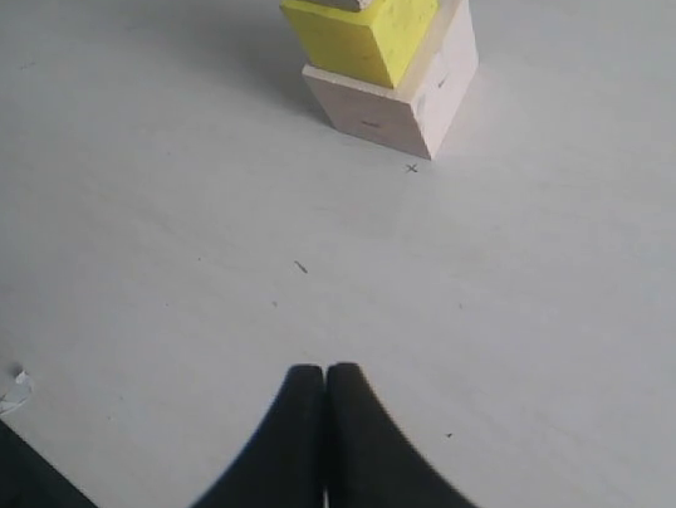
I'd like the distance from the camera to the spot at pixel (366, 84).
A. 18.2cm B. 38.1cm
B.
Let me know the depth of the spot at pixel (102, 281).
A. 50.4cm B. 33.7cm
A.
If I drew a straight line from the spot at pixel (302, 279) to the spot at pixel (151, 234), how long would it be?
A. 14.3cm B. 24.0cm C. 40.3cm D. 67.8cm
A.
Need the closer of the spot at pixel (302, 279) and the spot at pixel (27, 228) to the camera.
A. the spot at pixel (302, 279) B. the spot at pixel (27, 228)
A.
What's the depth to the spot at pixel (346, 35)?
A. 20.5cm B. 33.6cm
B.
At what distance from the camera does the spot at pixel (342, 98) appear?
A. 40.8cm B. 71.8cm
A.
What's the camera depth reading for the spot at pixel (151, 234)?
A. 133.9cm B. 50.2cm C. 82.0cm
B.
